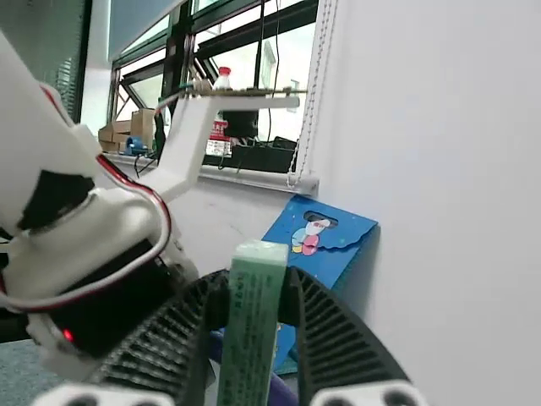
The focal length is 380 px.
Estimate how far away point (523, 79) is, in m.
0.426
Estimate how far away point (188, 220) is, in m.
0.953
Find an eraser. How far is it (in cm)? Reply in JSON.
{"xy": [252, 330], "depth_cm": 12.0}
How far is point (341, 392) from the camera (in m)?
0.073
